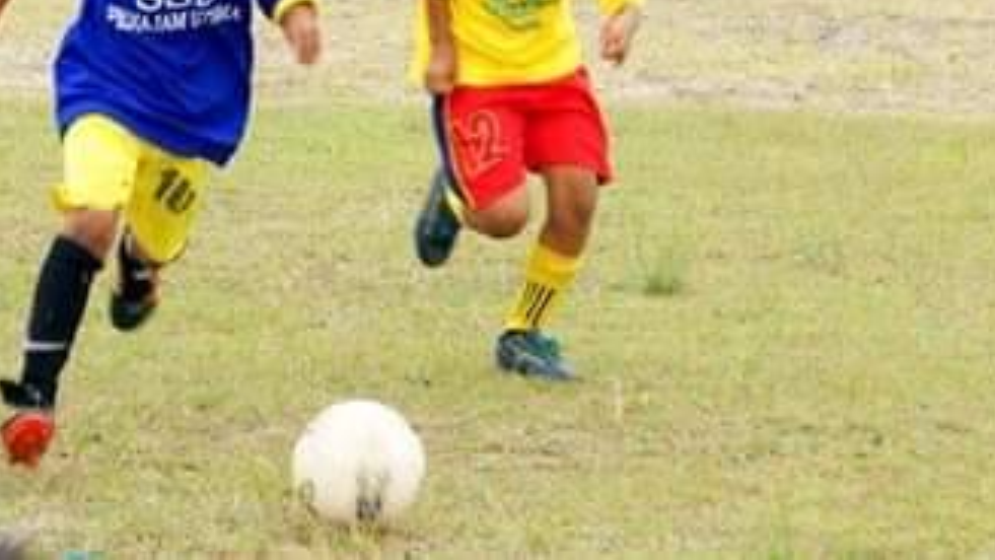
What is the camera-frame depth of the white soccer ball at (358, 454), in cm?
672.7
